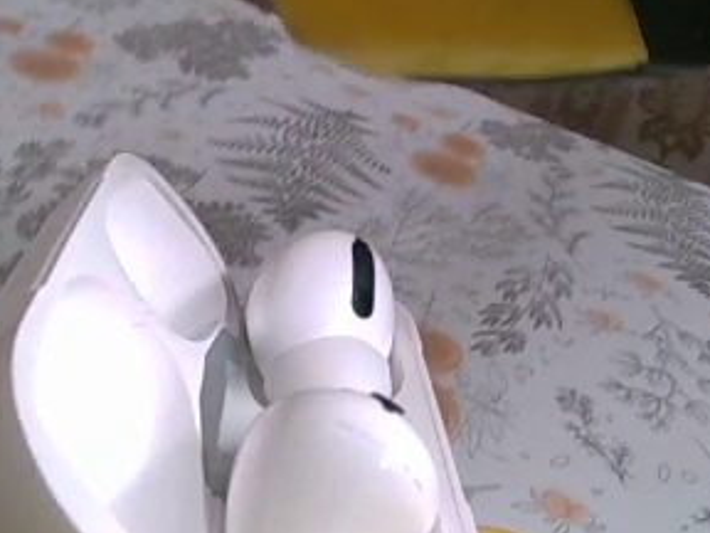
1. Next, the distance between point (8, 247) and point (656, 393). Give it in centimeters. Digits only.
29.0
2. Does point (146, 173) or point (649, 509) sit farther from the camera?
point (649, 509)
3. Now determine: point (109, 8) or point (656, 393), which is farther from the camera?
point (109, 8)
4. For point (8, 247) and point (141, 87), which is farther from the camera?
point (141, 87)
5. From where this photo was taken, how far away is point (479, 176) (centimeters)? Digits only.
57.3
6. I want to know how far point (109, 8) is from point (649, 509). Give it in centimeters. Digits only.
46.6
